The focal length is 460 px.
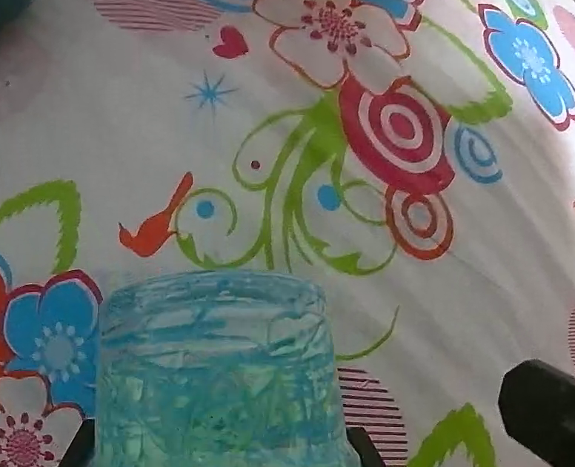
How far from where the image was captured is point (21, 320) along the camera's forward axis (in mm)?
115

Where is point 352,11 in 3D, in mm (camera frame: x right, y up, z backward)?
(33, 103, -192)

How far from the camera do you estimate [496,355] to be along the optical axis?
15.8 cm

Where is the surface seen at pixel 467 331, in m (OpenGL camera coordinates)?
(0.067, -0.034, -0.157)

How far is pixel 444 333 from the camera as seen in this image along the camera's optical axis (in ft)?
0.503

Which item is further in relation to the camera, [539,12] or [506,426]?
[539,12]

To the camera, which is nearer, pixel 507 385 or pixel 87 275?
pixel 507 385

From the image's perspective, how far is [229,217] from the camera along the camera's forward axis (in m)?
0.143

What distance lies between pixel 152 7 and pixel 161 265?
0.108 m

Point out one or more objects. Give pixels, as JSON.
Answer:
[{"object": "clear cup", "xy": [216, 463]}]

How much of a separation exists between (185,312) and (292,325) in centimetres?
2.0

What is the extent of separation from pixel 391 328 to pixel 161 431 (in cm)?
9.5

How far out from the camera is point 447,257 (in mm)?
163

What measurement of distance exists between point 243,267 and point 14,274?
0.232 ft

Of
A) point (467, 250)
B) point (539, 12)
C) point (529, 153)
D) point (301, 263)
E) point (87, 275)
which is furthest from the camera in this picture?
point (539, 12)

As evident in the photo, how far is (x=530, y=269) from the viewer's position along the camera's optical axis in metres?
0.176

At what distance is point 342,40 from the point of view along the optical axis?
18.3 cm

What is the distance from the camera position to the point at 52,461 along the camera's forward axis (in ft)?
0.343
